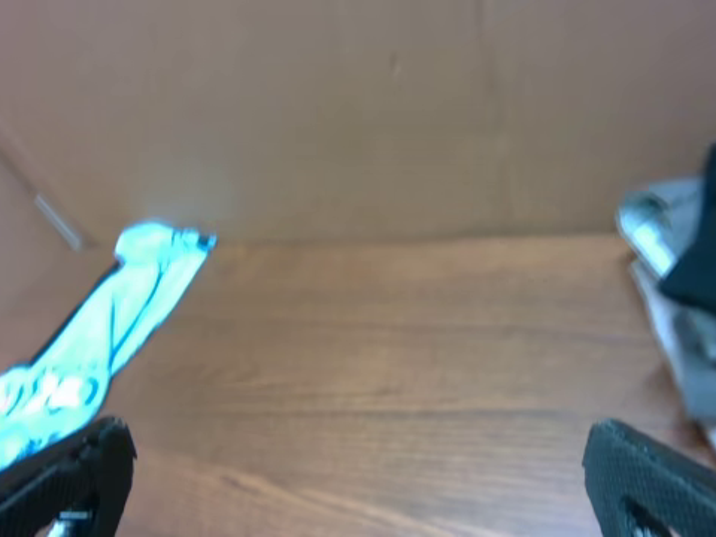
Between the spot at column 185, row 509 and the spot at column 355, row 148, the nearer to the camera turns out to be the spot at column 185, row 509.
The spot at column 628, row 278 is at a depth of 536 millimeters.
The nearer to the camera, of the spot at column 169, row 272 and the spot at column 464, row 367, is the spot at column 464, row 367.
From the look of it, the spot at column 9, row 218 is 941 millimeters from the camera.
The spot at column 155, row 458 lies at roughly 545 millimeters from the camera.
